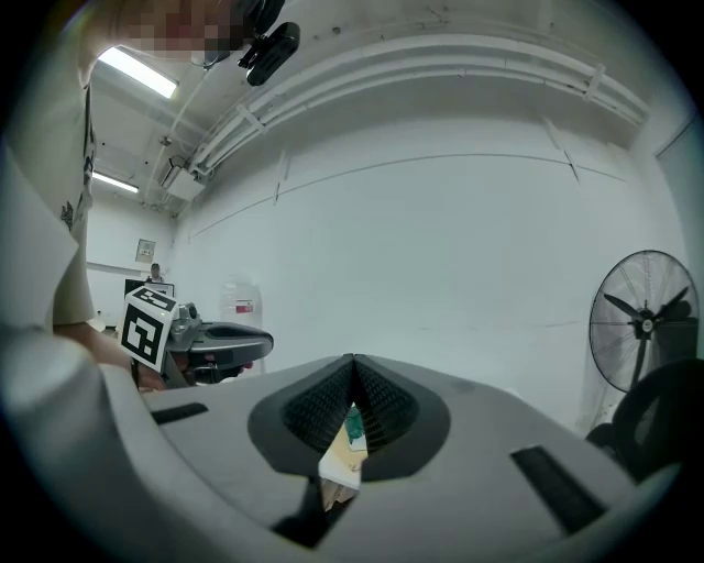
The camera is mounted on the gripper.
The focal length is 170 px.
Question: Can you tell if the spot seen at (354, 426) is more than 0.8ft away from the camera? Yes or no?
Answer: yes

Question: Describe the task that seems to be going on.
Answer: someone operating hand-held grippers, exact task unclear

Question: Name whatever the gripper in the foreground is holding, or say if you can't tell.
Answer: can't tell for sure

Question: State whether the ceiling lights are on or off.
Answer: on

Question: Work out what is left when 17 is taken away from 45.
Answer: Taking 17 away from 45 leaves 28.

Question: So how far away from us is the point at (471, 225) in this picture (feet)?
Answer: Roughly 2.8ft from the viewpoint.

